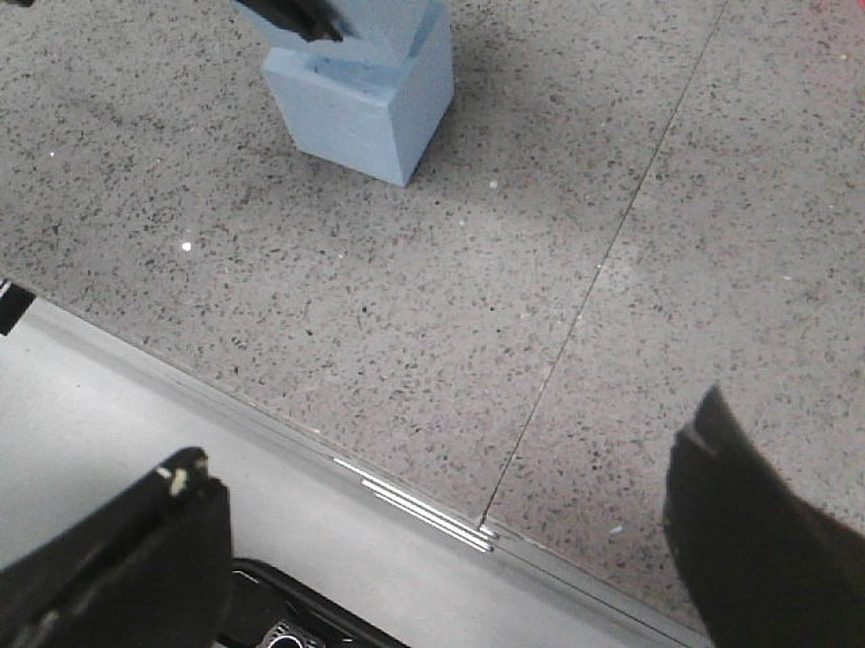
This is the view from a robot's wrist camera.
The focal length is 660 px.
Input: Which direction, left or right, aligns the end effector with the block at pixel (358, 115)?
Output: Left.
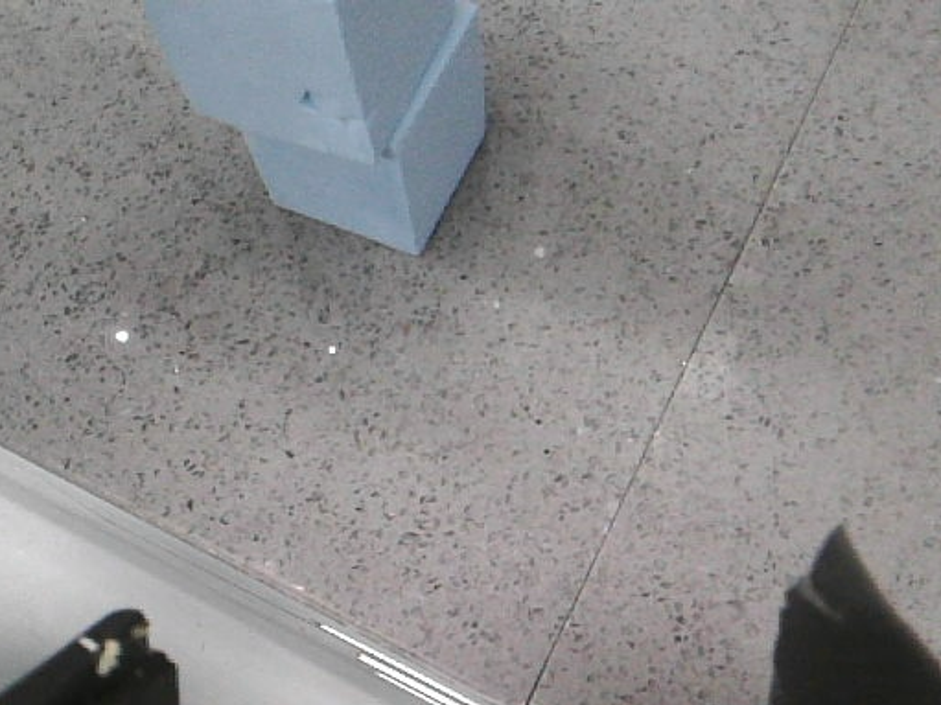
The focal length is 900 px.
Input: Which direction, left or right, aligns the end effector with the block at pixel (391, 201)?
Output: Left.
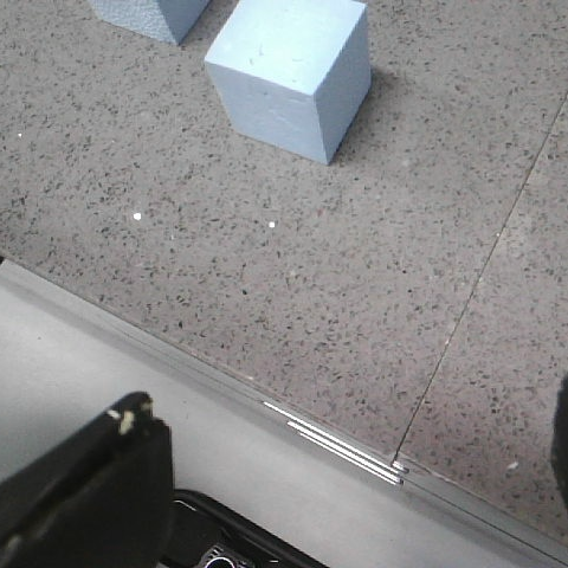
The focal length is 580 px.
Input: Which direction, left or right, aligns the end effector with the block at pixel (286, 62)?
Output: Left.
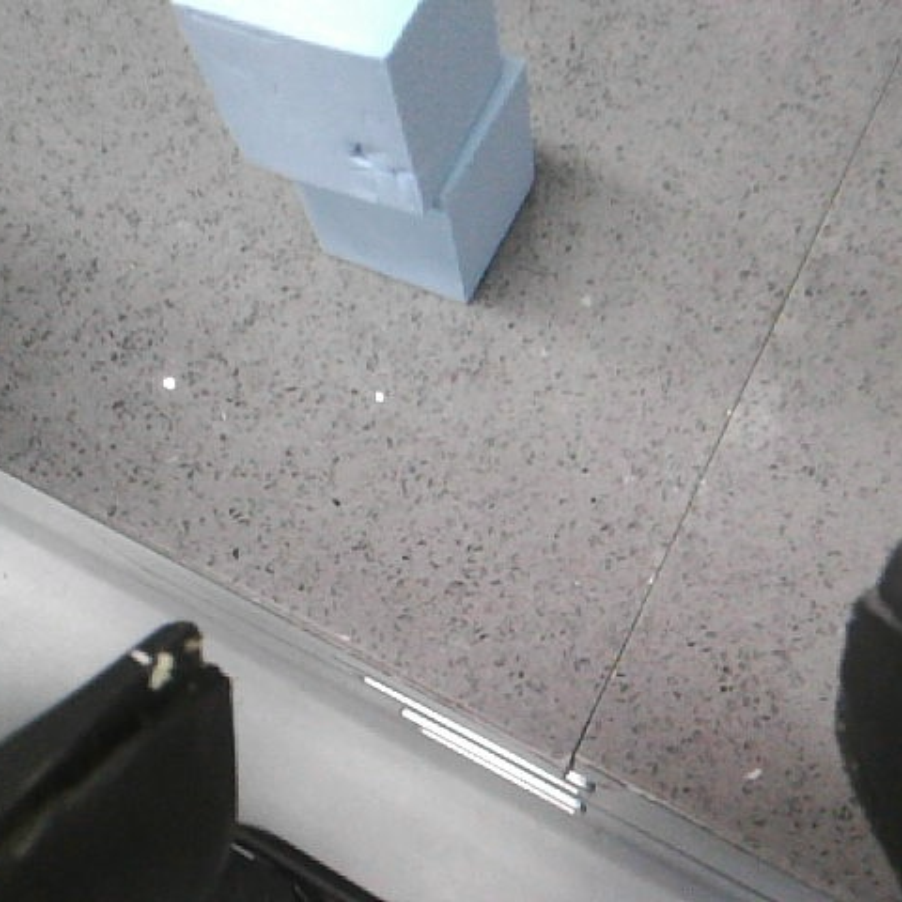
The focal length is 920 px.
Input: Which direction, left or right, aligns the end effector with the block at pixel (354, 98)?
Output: Left.
